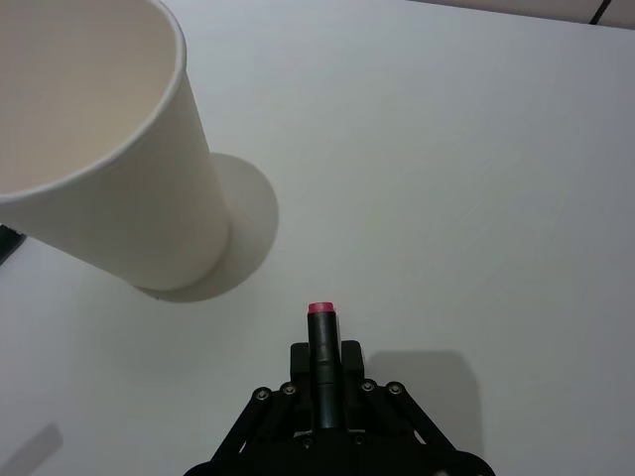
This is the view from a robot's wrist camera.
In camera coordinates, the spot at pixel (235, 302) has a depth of 0.200 m.
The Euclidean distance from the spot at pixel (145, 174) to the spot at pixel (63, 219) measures 0.026 m.
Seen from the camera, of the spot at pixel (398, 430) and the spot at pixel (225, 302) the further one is the spot at pixel (225, 302).
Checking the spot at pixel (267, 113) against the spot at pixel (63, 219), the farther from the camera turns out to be the spot at pixel (267, 113).
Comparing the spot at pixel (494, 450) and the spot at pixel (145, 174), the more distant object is the spot at pixel (494, 450).
